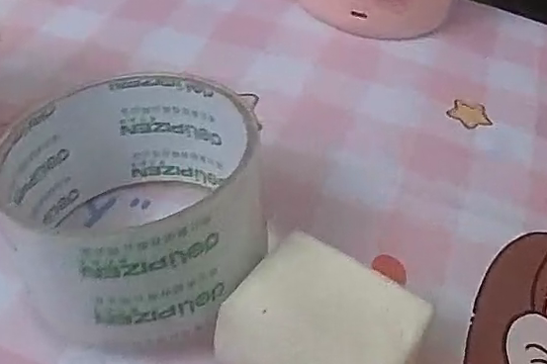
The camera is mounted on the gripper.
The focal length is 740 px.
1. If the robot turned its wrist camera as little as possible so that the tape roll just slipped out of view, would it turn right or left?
Right.
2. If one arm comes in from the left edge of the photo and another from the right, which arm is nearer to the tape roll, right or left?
Left.
